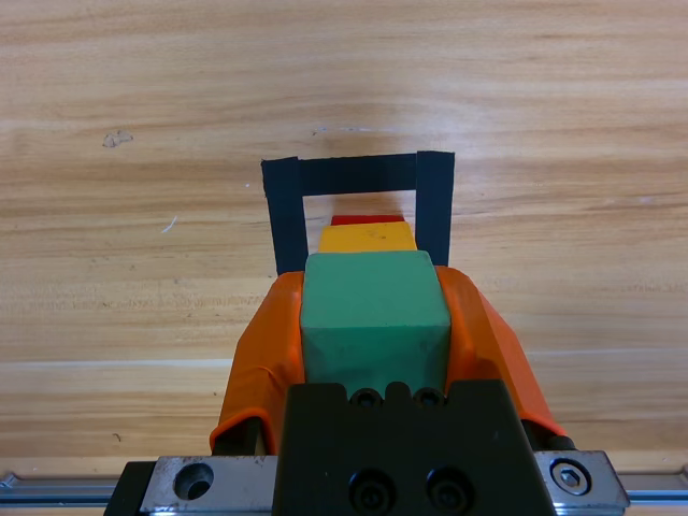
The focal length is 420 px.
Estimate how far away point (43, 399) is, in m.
0.304
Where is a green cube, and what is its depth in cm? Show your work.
Location: (376, 325)
Edge pixels: (301, 325), (449, 321)
Apparent span = sqrt((449 - 301)^2 + (325 - 321)^2) = 148 px
Physical span ≈ 3.9 cm
Distance from the camera = focal length * physical span / apparent span = 420 * 3.9 / 148 = 11.1 cm
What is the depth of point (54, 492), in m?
0.333
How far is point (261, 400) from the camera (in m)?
0.090
